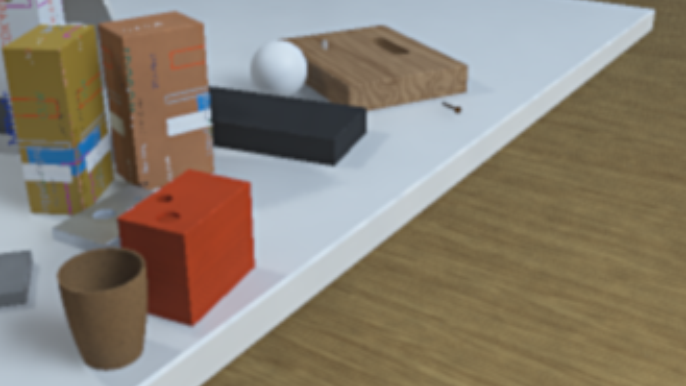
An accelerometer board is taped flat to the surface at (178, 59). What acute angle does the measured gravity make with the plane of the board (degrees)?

0 degrees

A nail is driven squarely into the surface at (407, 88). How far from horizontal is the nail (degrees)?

1 degree

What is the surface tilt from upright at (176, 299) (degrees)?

0 degrees

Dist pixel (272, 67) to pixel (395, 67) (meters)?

0.124 m

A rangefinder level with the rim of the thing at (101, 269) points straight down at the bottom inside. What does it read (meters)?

0.049 m

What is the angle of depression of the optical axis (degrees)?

27 degrees

